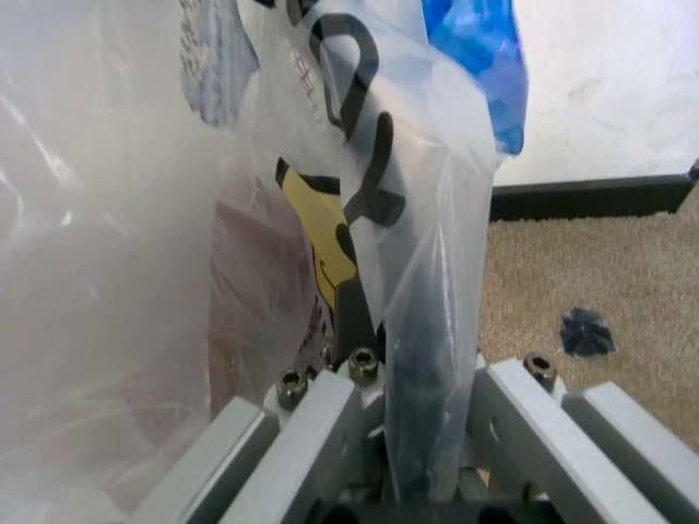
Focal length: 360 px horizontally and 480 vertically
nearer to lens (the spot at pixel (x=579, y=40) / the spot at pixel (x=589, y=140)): The spot at pixel (x=579, y=40).
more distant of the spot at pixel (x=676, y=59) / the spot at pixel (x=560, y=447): The spot at pixel (x=676, y=59).
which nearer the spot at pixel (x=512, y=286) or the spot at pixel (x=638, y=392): The spot at pixel (x=638, y=392).
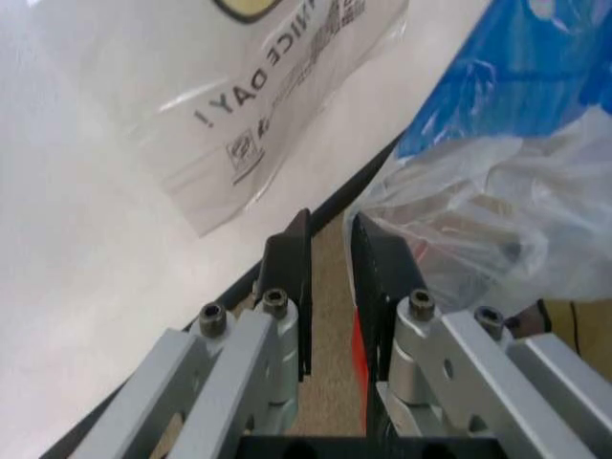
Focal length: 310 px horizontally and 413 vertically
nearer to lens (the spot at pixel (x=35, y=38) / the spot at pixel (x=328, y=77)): The spot at pixel (x=35, y=38).
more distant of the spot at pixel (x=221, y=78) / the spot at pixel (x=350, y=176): The spot at pixel (x=350, y=176).
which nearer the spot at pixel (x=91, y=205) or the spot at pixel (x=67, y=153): The spot at pixel (x=67, y=153).
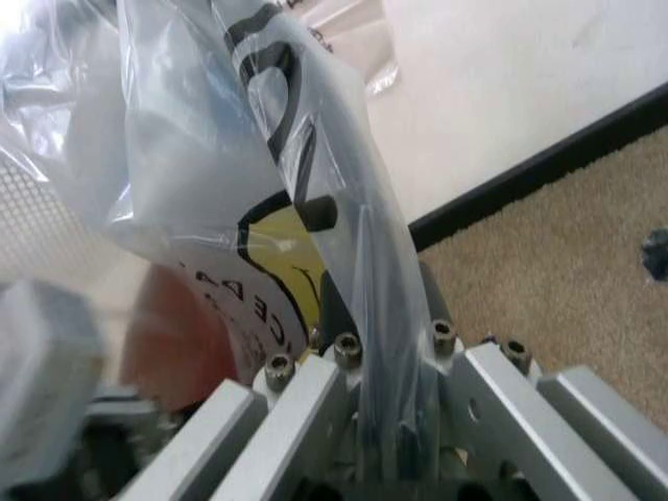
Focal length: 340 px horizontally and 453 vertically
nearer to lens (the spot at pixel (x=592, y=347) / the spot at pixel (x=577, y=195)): The spot at pixel (x=592, y=347).
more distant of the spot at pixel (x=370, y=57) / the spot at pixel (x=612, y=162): The spot at pixel (x=612, y=162).
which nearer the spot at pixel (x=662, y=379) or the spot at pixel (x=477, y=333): The spot at pixel (x=662, y=379).
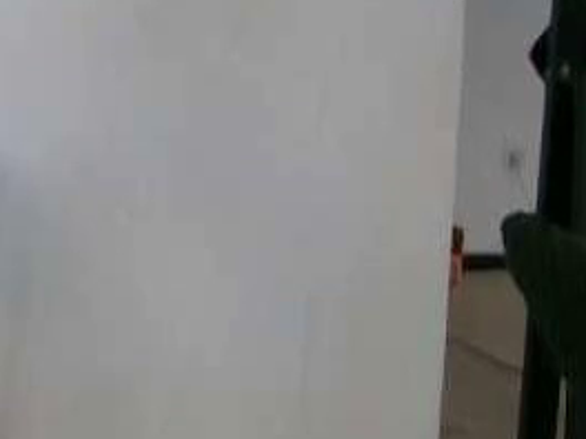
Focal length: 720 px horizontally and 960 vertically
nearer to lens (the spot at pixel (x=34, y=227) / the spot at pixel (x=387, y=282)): The spot at pixel (x=34, y=227).
